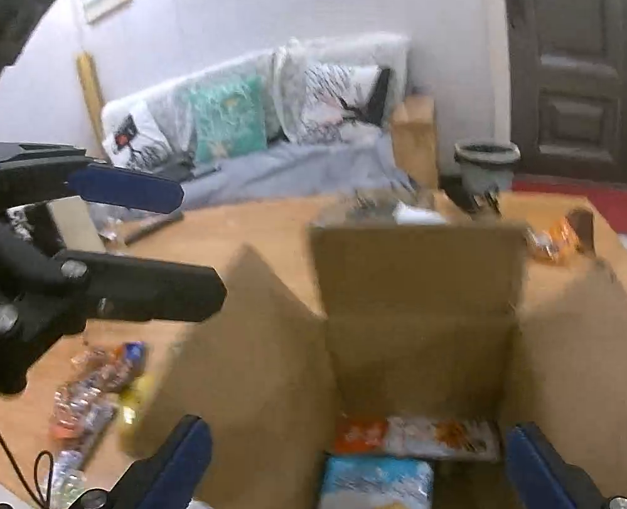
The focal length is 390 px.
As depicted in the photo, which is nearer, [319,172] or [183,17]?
[319,172]

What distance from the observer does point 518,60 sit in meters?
1.613

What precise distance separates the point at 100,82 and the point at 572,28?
2721mm

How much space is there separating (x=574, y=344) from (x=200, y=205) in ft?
4.538

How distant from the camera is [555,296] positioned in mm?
206

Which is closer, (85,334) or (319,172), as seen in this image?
(85,334)

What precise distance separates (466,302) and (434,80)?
1707 mm

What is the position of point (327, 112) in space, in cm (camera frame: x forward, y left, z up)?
(161.5, -5.1, 62.5)

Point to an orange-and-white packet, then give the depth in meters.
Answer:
(418, 437), 0.268 meters

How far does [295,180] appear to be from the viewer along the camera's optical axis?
1337 mm

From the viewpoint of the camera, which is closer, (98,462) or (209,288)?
(209,288)

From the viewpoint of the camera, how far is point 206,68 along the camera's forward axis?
1.825 meters

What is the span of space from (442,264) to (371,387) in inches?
4.87

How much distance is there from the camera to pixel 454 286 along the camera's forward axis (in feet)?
0.768

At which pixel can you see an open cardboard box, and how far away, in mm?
(418, 316), 252 mm

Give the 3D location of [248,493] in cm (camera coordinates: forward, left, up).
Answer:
(16.6, 3.6, -11.9)

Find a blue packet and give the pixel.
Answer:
(378, 508)

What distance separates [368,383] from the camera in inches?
11.49

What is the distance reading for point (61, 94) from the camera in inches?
73.50

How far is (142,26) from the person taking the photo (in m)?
1.820
